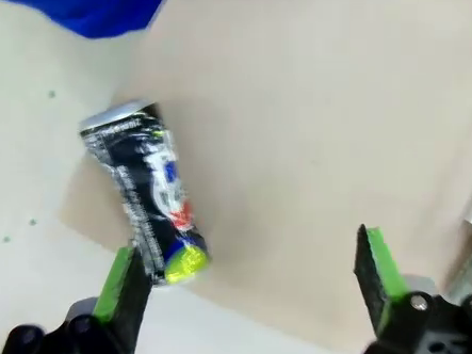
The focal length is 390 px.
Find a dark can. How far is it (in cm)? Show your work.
Location: (145, 193)
Edges: (113, 108), (193, 275)
Span in the image = √((193 − 113)² + (275 − 108)²) = 185 px
True span ≈ 10.8 cm
Depth = focal length × true span ÷ span in the image = 390 × 10.8 ÷ 185 = 22.8 cm
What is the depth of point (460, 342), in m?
0.081
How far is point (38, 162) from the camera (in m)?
1.111
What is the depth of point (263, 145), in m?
0.263
